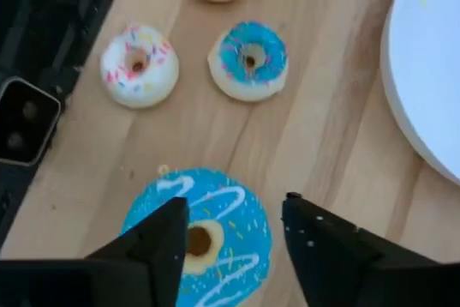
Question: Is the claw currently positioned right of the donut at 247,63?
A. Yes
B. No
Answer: B. No

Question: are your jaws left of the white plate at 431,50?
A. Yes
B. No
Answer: A. Yes

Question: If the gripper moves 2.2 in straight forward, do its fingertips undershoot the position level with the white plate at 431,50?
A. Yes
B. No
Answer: A. Yes

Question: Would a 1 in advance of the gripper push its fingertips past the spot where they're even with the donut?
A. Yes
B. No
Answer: B. No

